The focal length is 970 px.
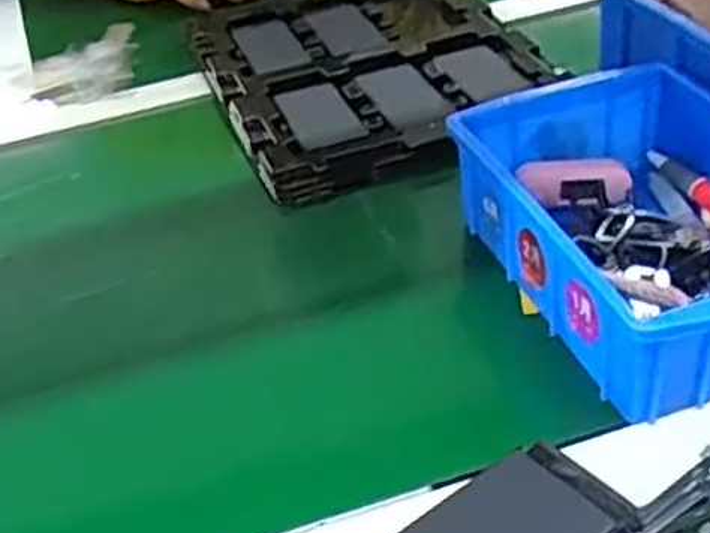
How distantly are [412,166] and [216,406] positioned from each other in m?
0.186

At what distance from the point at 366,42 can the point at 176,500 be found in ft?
1.213

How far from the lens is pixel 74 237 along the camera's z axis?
22.85 inches

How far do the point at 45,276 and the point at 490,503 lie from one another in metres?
0.335

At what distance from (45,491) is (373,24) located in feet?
1.387

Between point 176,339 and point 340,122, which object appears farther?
point 340,122

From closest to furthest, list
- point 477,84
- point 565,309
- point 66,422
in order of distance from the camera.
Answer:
point 565,309
point 66,422
point 477,84

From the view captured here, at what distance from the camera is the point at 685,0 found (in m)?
0.674

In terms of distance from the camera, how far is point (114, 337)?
1.702 feet

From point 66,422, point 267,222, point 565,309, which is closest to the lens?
point 565,309

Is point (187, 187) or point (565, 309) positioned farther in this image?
point (187, 187)

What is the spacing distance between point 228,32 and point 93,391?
34.3 centimetres

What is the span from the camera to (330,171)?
58.9cm

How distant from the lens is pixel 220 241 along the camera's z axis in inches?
22.21

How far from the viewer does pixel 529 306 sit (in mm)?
482

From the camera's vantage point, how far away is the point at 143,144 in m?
0.655

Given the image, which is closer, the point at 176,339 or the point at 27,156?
the point at 176,339

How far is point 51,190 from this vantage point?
623 millimetres

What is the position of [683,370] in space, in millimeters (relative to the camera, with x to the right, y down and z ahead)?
(133, 42, 394)

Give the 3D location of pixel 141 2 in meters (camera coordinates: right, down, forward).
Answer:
(-0.183, -0.226, 0.841)

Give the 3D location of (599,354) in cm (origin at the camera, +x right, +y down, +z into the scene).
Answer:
(10.5, 3.8, 41.7)

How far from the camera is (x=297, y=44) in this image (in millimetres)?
718
